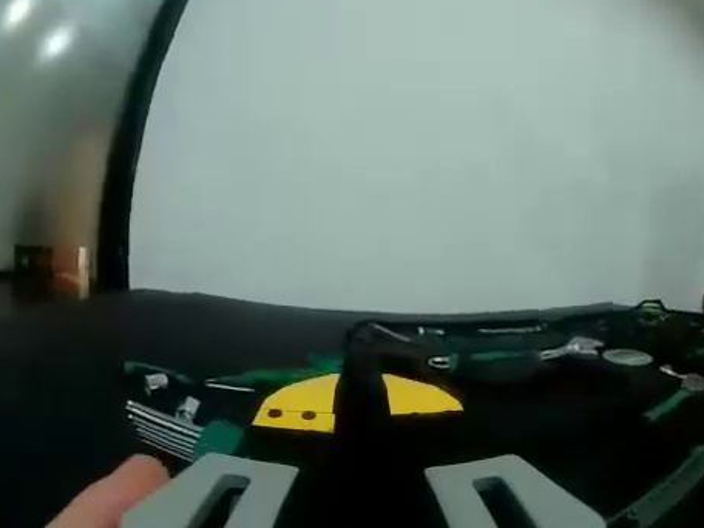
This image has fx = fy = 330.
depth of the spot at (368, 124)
Roughly 615 mm.
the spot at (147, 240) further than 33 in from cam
No.
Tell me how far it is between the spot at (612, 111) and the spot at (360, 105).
Roughly 747 mm.
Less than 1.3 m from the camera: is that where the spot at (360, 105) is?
Yes.
